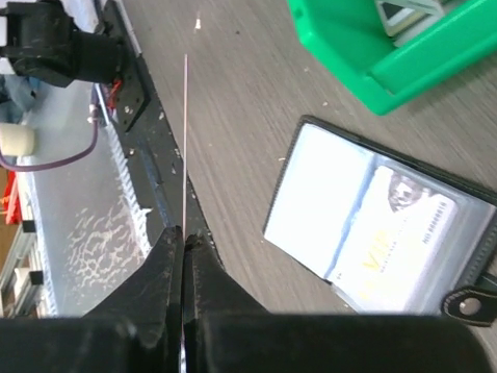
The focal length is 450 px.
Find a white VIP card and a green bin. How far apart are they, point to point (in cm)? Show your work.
White VIP card: at (399, 224), depth ≈ 26.2 cm
Green bin: at (385, 72), depth ≈ 24.3 cm
Offset across the image ≈ 8.6 cm
Depth offset = 26.2 - 24.3 = 1.9 cm
Straight-line distance = √(offset across the image² + depth offset²) = √(8.6² + 1.9²) = 8.8 cm
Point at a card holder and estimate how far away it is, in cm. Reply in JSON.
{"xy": [473, 302], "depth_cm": 21.1}
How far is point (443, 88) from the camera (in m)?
0.26
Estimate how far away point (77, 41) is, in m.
0.55
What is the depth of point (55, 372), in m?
0.03
